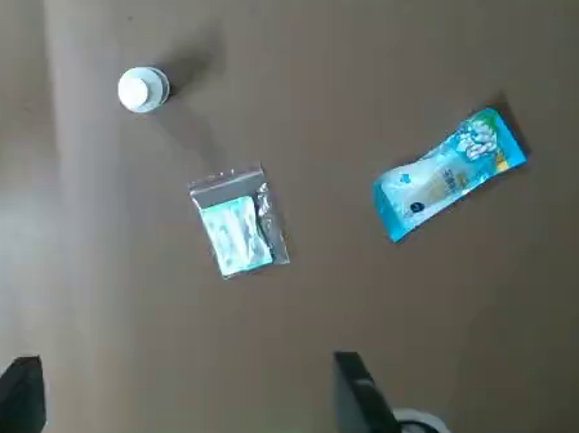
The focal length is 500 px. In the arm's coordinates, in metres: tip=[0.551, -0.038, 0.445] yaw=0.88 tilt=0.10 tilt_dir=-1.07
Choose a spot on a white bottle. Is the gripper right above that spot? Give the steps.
White bottle: at (142, 89)
Where the gripper would land: (227, 151)
Gap right in the image ≈ -0.078 m
Gap up in the image ≈ 0.074 m
Image right, in the arm's axes = (cos(yaw), sin(yaw)) = (cos(0.88), sin(0.88)) = (0.637, 0.771)
Image up, in the arm's axes = (-sin(yaw), cos(yaw)) = (-0.771, 0.637)
Move = gap right · image right + gap up · image up = -0.078 · (0.637, 0.771) + 0.074 · (-0.771, 0.637) = (-0.107, -0.013) m
New position = tip + move = (0.551, -0.038) + (-0.107, -0.013) = (0.444, -0.051) m
Length of the move = √((-0.107)² + (-0.013)²) = 0.108 m
Lined up (within 0.02 m)? 0.108 ≥ 0.02, so no
